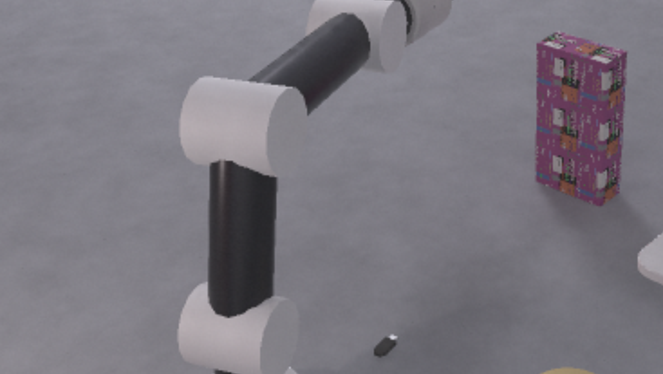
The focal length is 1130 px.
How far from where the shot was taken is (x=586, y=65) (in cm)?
120.4

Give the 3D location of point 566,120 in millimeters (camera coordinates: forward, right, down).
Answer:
(1258, 260, -74)

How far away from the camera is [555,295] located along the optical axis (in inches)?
45.24

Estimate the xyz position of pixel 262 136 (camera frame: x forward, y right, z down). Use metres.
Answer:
(0.886, -0.054, -0.039)

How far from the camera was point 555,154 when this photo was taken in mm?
1292

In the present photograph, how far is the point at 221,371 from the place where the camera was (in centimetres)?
97.6

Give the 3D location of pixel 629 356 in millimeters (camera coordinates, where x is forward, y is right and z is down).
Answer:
(1060, 280, 160)

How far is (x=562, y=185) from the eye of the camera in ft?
4.28

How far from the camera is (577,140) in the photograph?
125.9cm

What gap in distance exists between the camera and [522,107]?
4.896ft

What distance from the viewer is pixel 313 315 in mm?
1158

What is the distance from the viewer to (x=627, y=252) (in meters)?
1.20
